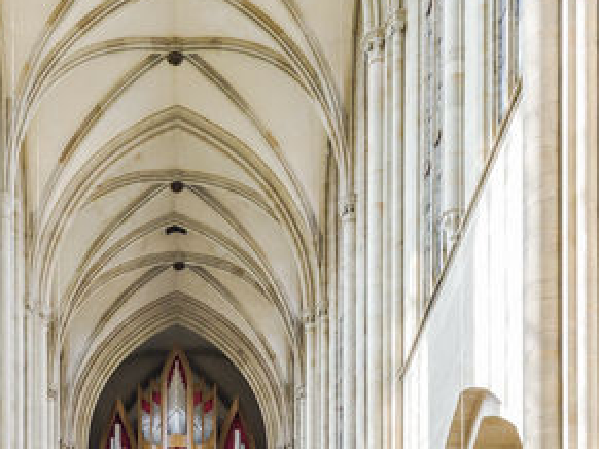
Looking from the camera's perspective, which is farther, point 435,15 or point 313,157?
point 313,157

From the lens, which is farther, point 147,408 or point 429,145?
point 147,408

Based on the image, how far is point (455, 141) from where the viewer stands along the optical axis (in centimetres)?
1818

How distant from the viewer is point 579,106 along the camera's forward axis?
12846 millimetres

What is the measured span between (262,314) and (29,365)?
941cm

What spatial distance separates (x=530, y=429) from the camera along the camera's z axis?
1290 cm

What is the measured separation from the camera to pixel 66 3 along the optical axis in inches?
1083

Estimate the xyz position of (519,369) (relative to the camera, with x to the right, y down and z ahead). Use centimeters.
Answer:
(156, 103, 1428)

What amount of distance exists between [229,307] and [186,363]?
9.59 feet

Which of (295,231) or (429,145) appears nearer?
(429,145)

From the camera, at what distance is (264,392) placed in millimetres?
42740

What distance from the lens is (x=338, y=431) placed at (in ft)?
102

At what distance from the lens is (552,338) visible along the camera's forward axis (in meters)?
13.0

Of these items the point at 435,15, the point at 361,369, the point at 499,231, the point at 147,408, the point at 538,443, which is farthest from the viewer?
the point at 147,408

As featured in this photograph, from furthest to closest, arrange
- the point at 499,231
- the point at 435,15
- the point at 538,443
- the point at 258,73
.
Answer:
the point at 258,73 > the point at 435,15 > the point at 499,231 > the point at 538,443

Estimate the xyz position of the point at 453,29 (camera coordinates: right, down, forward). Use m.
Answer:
(1.41, -1.77, 18.49)

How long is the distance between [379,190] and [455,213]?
5557 millimetres

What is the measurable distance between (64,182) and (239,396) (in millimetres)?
13603

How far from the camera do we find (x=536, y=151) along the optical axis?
43.5 feet

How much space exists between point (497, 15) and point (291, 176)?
15.8 meters

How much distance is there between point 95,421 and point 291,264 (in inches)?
380

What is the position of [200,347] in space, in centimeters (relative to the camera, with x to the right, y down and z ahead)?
(-220, 273, 4450)

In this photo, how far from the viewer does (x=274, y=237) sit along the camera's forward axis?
36.7m
